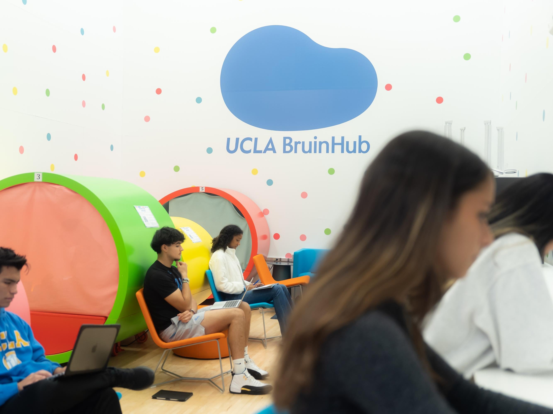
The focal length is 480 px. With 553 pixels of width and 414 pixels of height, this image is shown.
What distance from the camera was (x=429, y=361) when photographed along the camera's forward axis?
101cm

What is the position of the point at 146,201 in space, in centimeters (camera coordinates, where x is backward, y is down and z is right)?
(-436, -5, -120)

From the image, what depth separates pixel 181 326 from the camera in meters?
3.69

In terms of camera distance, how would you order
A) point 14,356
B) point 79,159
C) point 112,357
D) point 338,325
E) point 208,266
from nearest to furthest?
point 338,325 < point 14,356 < point 112,357 < point 208,266 < point 79,159

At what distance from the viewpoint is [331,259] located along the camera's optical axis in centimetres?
80

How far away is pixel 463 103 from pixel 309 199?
2381 mm

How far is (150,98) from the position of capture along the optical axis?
7.07 meters

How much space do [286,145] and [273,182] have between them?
564 mm

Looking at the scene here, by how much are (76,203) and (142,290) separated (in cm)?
86

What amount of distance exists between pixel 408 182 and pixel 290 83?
623cm

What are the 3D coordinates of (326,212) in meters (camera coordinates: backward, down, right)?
(-6.65, 0.08, 0.69)

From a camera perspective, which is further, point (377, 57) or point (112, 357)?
point (377, 57)

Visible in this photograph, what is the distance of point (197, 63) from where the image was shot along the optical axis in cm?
697

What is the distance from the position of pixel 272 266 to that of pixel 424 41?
12.1 ft

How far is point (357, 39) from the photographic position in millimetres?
6589

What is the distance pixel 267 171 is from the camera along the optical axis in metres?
6.79

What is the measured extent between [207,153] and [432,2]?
12.1 feet

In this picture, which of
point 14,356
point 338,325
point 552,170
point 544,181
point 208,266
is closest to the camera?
point 338,325

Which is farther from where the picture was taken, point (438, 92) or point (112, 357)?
point (438, 92)

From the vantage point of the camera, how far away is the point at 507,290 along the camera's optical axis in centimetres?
141

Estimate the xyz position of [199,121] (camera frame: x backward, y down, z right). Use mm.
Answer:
(-6974, -1262, -1131)

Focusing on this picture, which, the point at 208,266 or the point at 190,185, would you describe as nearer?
the point at 208,266

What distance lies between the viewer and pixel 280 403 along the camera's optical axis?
762mm
